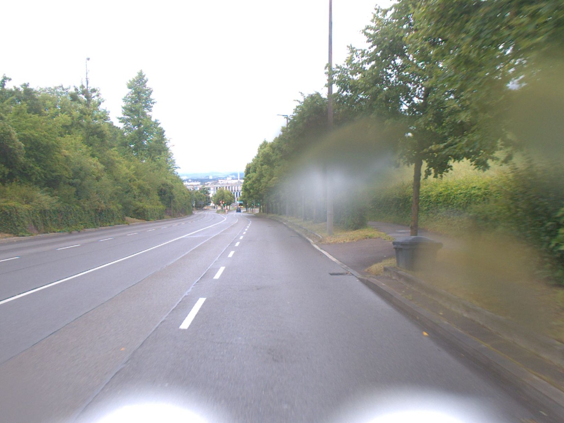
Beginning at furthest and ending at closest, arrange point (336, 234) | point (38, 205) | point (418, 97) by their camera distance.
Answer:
point (38, 205), point (336, 234), point (418, 97)

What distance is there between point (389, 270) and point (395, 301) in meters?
2.86

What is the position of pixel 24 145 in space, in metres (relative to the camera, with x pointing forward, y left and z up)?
(30.90, 13.06, 3.18)

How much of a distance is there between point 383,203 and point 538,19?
3476 cm

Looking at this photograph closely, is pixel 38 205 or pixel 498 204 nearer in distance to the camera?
pixel 498 204

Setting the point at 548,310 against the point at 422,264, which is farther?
the point at 422,264

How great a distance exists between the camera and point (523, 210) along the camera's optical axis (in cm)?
946

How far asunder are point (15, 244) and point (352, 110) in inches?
636

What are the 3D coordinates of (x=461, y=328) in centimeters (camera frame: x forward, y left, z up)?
(734, -215, -134)

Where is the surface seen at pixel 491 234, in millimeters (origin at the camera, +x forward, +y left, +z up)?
(12089, -4116, -431)

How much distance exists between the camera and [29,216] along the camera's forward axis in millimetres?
30103

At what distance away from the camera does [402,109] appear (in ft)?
48.7

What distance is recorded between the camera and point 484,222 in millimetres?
12172

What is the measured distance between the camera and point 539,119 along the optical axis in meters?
8.60

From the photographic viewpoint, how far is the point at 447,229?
82.9ft

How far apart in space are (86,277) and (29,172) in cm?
2146

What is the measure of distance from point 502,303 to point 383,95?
7.01 meters

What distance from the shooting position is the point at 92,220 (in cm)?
4076

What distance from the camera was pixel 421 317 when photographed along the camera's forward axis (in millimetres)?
8659

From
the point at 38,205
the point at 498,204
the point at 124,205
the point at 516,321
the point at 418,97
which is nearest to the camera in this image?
the point at 516,321

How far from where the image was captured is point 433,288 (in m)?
9.81

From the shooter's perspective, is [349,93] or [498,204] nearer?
[498,204]

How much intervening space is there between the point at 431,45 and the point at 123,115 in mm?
70602
